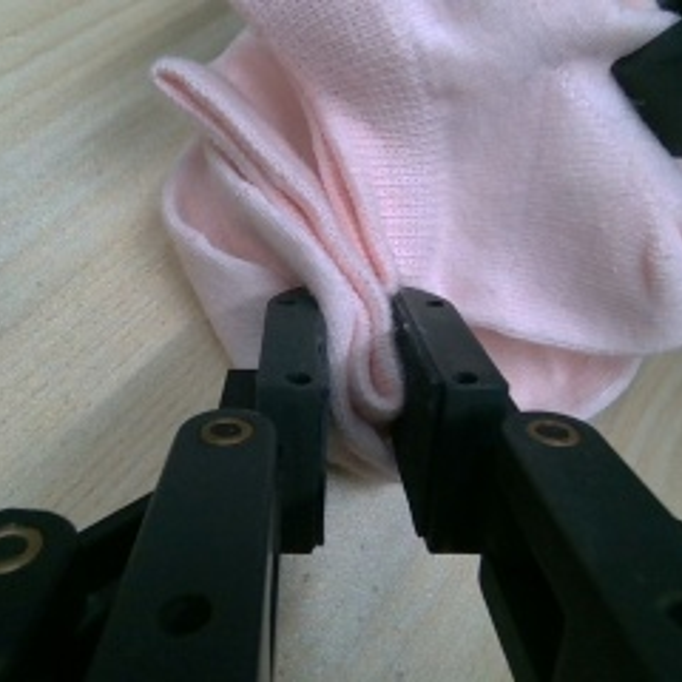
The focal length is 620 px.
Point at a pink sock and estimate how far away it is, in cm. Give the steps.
Location: (427, 154)
Opposite edges: (187, 267), (660, 148)
Apparent size = √((660 − 187)² + (267 − 148)²) = 488 px
Real size ≈ 7.2 cm
Distance from the camera = focal length × real size ÷ apparent size = 620 × 7.2 ÷ 488 = 9.1 cm
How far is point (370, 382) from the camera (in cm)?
8.6
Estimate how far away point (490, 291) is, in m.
0.10
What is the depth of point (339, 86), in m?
0.08
